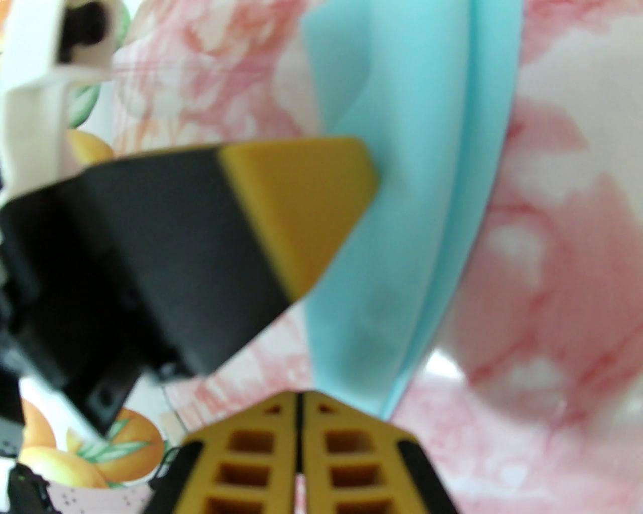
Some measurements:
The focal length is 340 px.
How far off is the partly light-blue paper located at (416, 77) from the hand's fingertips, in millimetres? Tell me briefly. About 97 mm straight-line.
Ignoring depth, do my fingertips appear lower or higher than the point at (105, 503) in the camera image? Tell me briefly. In the camera image, the fingertips appear higher than the point at (105, 503).
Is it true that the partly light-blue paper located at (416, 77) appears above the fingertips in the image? Yes.
